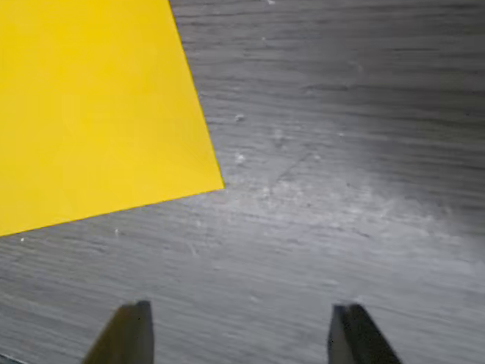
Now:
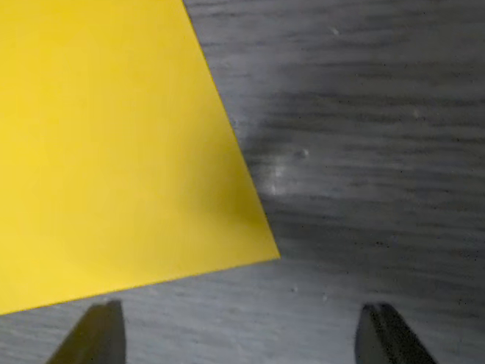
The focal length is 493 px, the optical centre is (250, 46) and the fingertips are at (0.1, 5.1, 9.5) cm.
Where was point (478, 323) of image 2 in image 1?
[344, 235]
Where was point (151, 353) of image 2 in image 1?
[137, 257]
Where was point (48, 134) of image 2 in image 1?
[80, 98]
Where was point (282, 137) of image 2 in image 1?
[229, 106]
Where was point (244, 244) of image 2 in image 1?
[202, 179]
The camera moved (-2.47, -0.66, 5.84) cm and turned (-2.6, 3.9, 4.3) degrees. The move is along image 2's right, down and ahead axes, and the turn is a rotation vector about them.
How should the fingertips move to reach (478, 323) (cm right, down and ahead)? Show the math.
In image 1: (344, 235)
Lens distortion: small
Without the rotation = (344, 235) rotated by (2.6, -3.9, -4.3) degrees = (321, 202)
Parallax in x = 321 - 478 = -157 px
Pixels from centre = 321 - 250 = 71 px
Depth = (focal length × move right - pixels from centre × move ahead) / parallax = (493 × (-2.47) - 71 × 5.84) / (-157) = (-1217.71 - 414.64) / (-157) = -1632.35 / (-157) = 10.4 cm
Right of the camera ≈ 4.8 cm
Down from the camera ≈ 5.5 cm
Offset = (right, down, depth) - fingertips = (4.8, 5.5, 10.4) - (0.1, 5.1, 9.5) = (4.7, 0.4, 0.9) cm
Between the fingers? maybe
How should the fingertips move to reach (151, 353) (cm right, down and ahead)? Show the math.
In image 1: (137, 257)
Lens distortion: small
Without the rotation = (137, 257) rotated by (2.6, -3.9, -4.3) degrees = (119, 243)
Parallax in y = 243 - 353 = -110 px
Pixels from centre = 243 - 46 = 197 px
Depth = (focal length × move down - pixels from centre × move ahead) / parallax = (493 × (-0.66) - 197 × 5.84) / (-110) = (-325.38 - 1150.48) / (-110) = -1475.86 / (-110) = 13.4 cm
Right of the camera ≈ -2.7 cm
Down from the camera ≈ 7.7 cm
Offset = (right, down, depth) - fingertips = (-2.7, 7.7, 13.4) - (0.1, 5.1, 9.5) = (-2.8, 2.6, 3.9) cm
Between the fingers? no
